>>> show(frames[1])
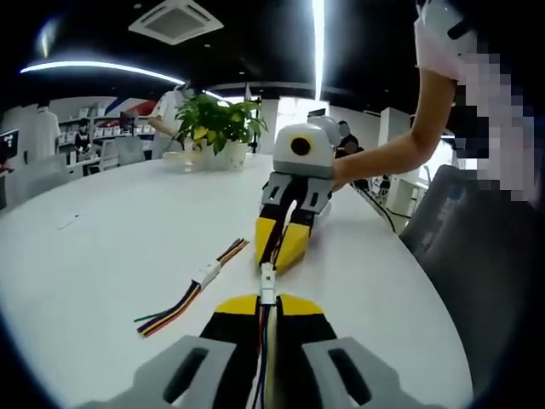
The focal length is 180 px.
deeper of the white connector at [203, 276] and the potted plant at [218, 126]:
The potted plant.
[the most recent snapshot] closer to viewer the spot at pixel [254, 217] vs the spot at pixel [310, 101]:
The spot at pixel [254, 217].
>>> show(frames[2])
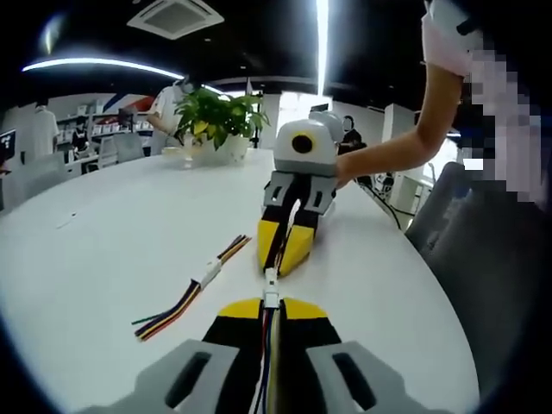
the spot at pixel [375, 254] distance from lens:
20.6 cm.
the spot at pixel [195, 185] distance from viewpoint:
39.7 cm.
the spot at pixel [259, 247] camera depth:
16.2 cm.
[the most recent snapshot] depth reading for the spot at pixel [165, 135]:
106.3 cm.
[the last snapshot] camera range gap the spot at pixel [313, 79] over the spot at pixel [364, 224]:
370.9 cm.
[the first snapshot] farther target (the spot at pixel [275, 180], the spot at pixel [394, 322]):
The spot at pixel [275, 180].
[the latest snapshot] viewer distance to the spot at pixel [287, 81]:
433.7 cm.
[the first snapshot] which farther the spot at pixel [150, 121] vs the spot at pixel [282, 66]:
The spot at pixel [282, 66].
